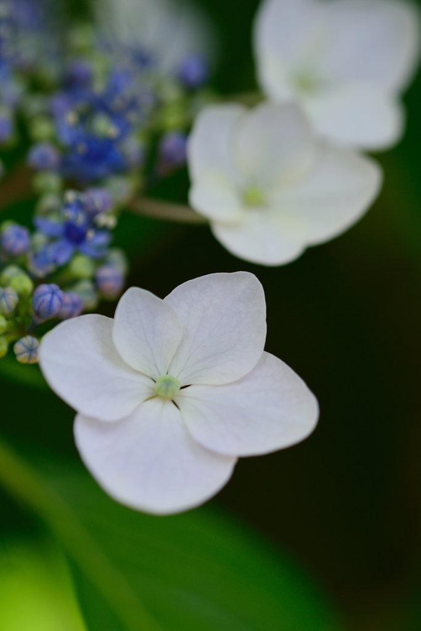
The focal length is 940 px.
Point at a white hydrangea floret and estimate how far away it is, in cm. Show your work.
Location: (175, 391)
Endpoints: (69, 404), (294, 374)
Size in the image = √((294 − 69)² + (404 − 374)²) = 227 px
True size ≈ 2.6 cm
Depth = focal length × true size / size in the image = 940 × 2.6 / 227 = 10.8 cm
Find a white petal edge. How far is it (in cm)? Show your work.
Location: (151, 459)
Endpoints: (74, 434), (225, 483)
Size in the image = √((225 − 74)² + (483 − 434)²) = 159 px
True size ≈ 1.7 cm
Depth = focal length × true size / size in the image = 940 × 1.7 / 159 = 10.1 cm
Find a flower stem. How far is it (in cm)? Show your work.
Location: (165, 211)
Endpoints: (129, 203), (207, 219)
Size in the image = √((207 − 129)² + (219 − 203)²) = 80 px
True size ≈ 1.2 cm
Depth = focal length × true size / size in the image = 940 × 1.2 / 80 = 14.1 cm
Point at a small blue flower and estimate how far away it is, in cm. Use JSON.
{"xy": [72, 235], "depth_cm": 12.4}
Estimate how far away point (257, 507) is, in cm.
17.1
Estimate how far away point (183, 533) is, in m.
0.161
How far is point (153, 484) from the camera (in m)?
0.102
